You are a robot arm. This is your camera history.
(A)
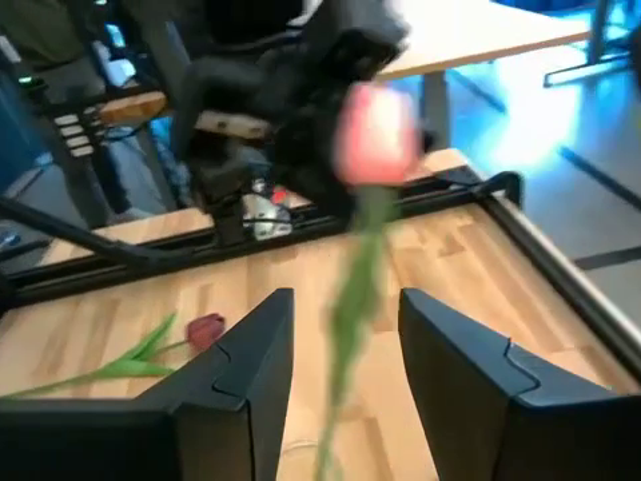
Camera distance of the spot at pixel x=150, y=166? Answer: Roughly 1.655 m.
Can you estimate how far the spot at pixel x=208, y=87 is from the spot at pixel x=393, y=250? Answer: Roughly 0.411 m.
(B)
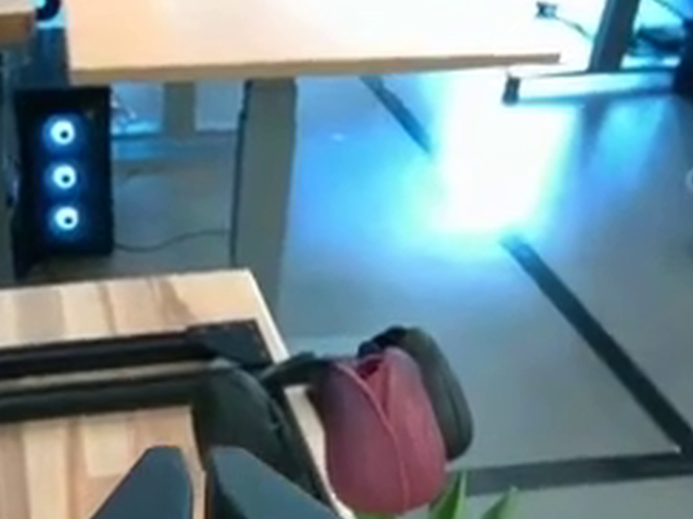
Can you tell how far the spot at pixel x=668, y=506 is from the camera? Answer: Roughly 1.907 m.
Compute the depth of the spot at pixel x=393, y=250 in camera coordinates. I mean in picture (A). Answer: Roughly 0.589 m.
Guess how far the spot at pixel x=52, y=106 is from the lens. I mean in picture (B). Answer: Roughly 2.118 m.
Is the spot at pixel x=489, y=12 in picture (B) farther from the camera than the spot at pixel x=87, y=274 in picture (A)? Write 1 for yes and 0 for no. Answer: 1
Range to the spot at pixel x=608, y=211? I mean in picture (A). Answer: Roughly 1.864 m.
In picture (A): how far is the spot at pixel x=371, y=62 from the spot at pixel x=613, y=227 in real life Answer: Roughly 1.920 m.
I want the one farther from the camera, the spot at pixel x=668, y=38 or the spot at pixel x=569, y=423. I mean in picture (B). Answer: The spot at pixel x=668, y=38.
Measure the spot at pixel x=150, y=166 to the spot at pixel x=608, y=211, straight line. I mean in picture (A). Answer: Roughly 1.913 m.
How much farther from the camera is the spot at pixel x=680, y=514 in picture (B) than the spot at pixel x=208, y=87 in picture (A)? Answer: 1.677 m.
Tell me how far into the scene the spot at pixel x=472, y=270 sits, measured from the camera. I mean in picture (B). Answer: Roughly 2.571 m.
